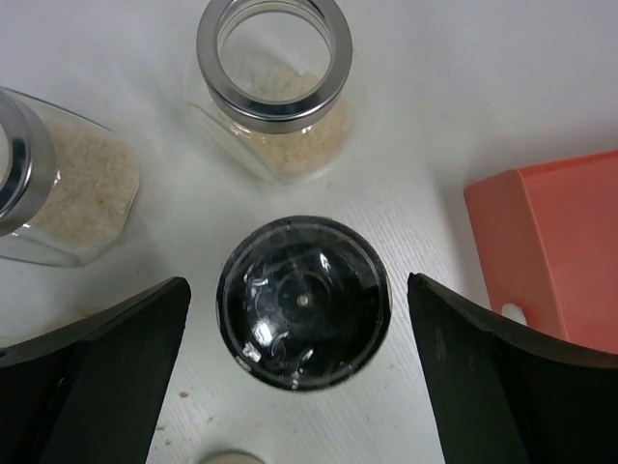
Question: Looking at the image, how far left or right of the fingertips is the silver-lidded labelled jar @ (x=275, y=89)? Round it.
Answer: 2cm to the left.

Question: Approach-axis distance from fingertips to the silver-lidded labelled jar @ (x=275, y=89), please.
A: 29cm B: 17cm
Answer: B: 17cm

